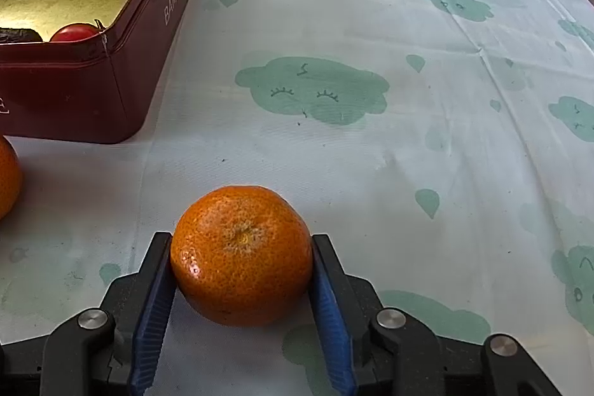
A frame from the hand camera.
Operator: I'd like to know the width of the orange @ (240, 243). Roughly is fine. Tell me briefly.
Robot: Close to 4 cm.
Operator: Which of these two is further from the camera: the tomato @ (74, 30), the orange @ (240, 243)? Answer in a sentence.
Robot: The tomato sits farther back.
